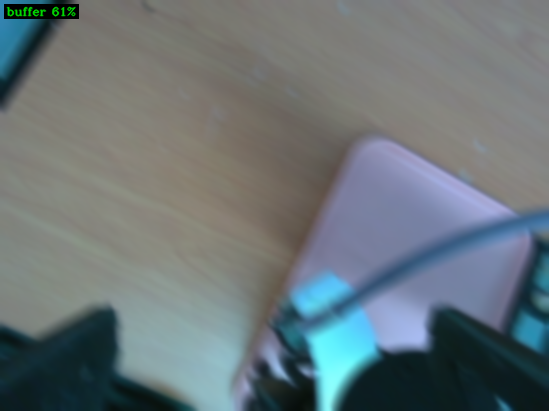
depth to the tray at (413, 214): 0.342 m
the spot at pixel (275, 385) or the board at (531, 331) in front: The spot at pixel (275, 385)
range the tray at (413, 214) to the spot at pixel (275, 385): 0.215 m
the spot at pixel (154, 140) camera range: 0.309 m
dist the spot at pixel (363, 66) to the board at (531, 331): 0.323 m
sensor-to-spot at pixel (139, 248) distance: 0.302 m
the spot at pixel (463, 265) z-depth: 0.347 m
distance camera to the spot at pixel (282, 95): 0.330 m
